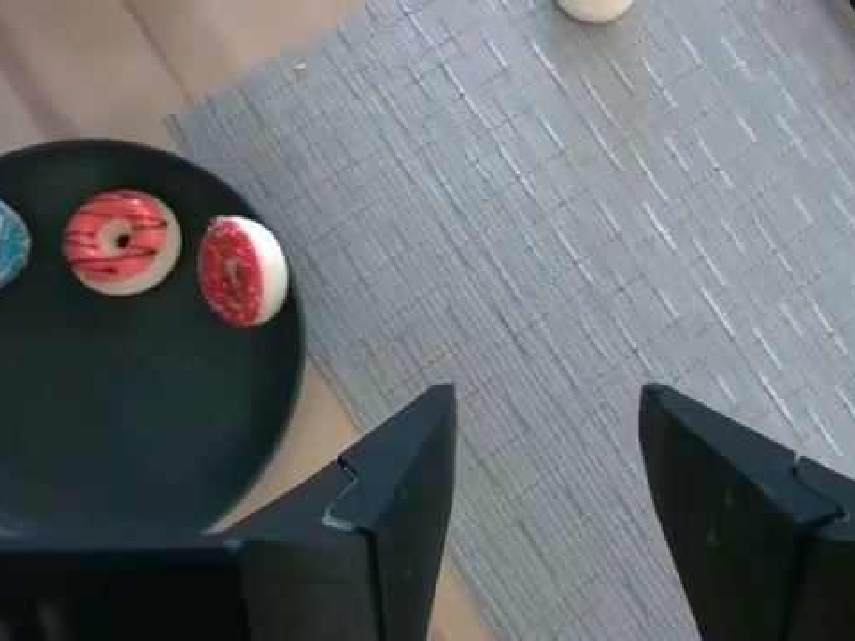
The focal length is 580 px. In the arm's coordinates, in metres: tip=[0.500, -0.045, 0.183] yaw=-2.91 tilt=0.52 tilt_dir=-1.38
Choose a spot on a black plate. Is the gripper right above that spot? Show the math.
Black plate: pixel (100, 410)
Where the gripper would land: (518, 416)
Error right in the picture ≈ -0.197 m
Error up in the picture ≈ 0.001 m
Picture right, in the arm's axes = (cos(yaw), sin(yaw)) = (cos(-2.91), sin(-2.91)) = (-0.973, -0.230)
Picture up, in the arm's axes = (-sin(yaw), cos(yaw)) = (0.230, -0.973)
Move = error right * picture right + error up * picture up = -0.197 * (-0.973, -0.230) + 0.001 * (0.230, -0.973) = (0.192, 0.044) m
Target = tip + move = (0.500, -0.045) + (0.192, 0.044) = (0.692, -0.001) m
Length of the move = sqrt(0.192^2 + 0.044^2) = 0.197 m
Lined up (within 0.02 m)? 0.197 >= 0.02, so no
